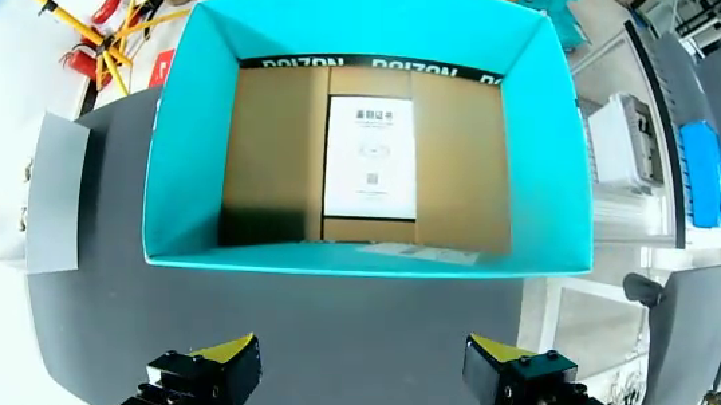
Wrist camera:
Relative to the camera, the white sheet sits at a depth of 35 cm.
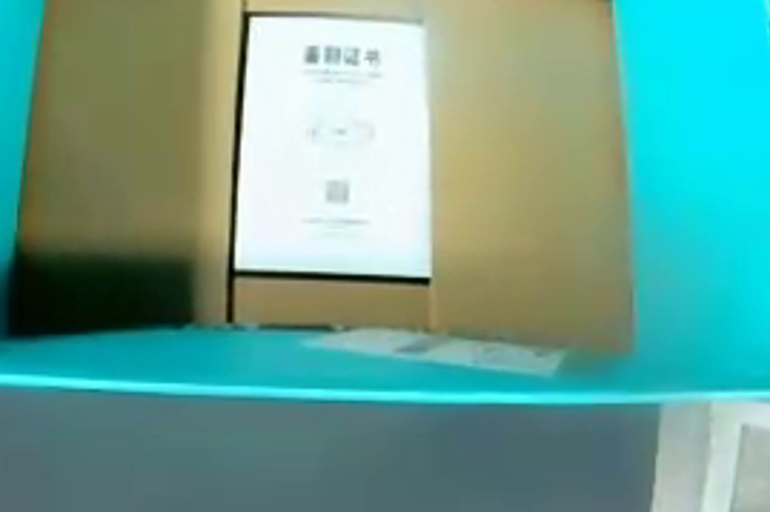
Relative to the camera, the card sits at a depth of 35 cm.
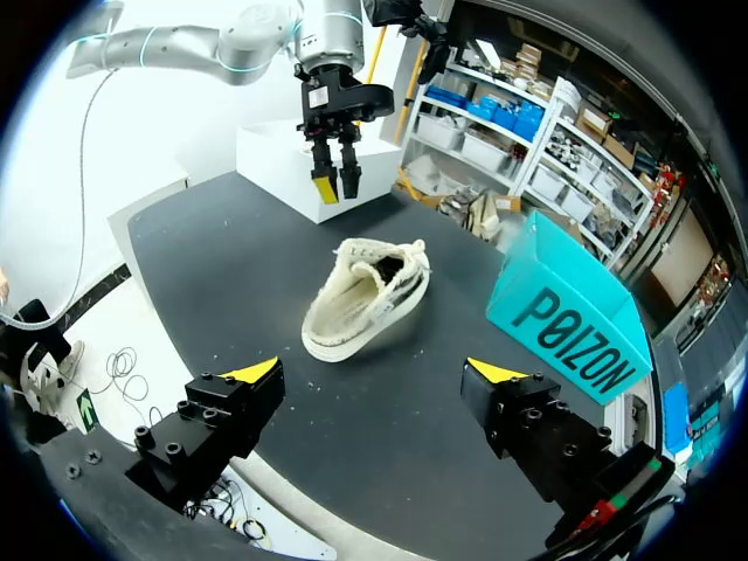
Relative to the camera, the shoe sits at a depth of 36 cm.
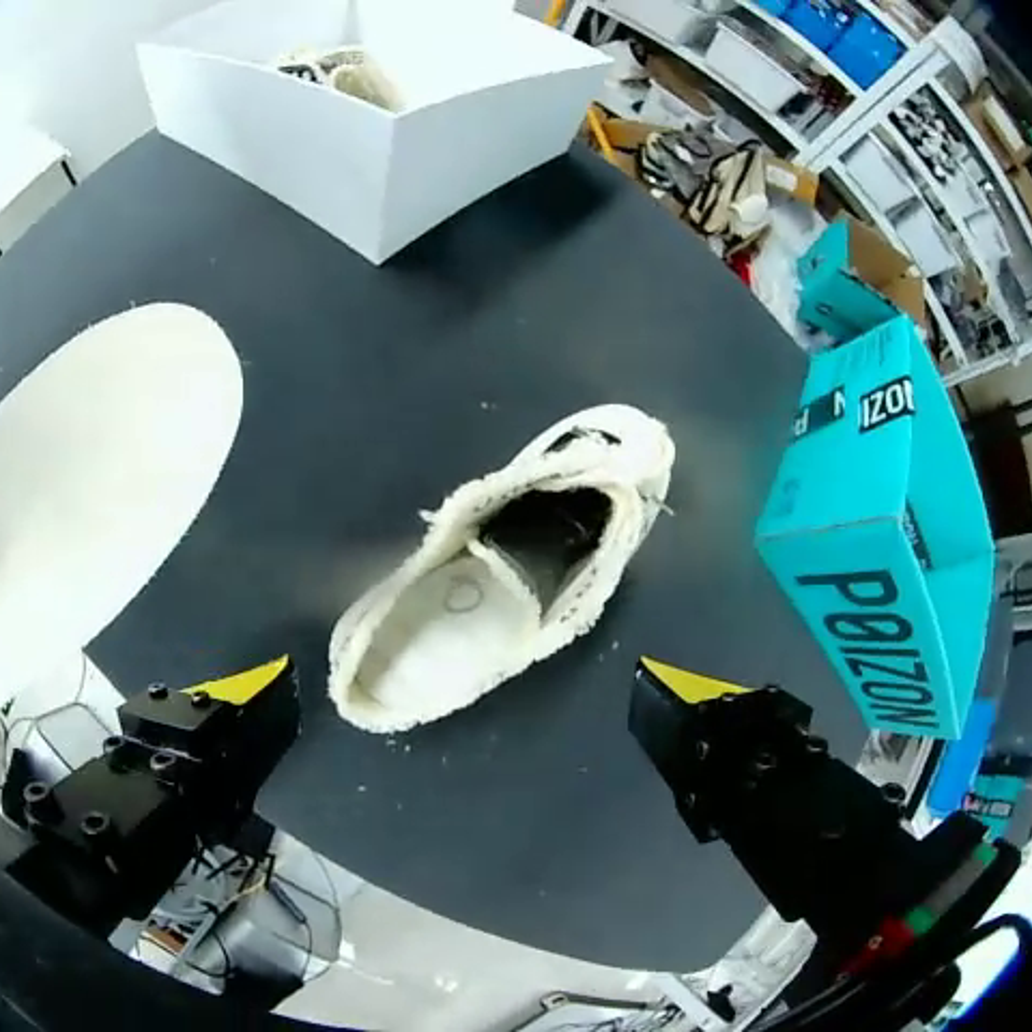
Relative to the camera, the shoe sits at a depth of 20 cm.
